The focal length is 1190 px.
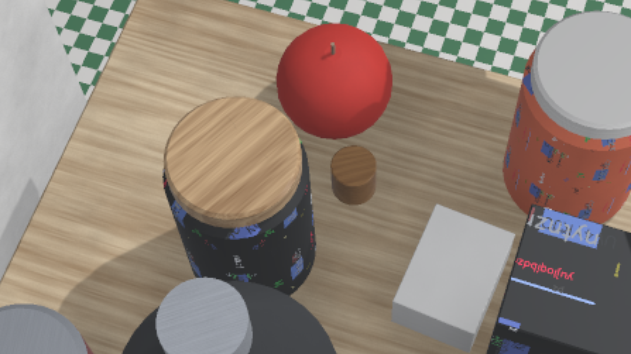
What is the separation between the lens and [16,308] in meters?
0.603

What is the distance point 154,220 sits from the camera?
742mm

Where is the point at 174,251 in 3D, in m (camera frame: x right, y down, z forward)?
(-0.087, 0.046, 0.732)

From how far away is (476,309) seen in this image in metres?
0.672

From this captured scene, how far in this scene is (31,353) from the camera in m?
0.592

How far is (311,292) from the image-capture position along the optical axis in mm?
717

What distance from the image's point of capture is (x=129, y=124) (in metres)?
0.773

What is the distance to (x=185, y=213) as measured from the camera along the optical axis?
617 millimetres

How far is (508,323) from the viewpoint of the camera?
515 mm

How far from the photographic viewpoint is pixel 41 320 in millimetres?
599
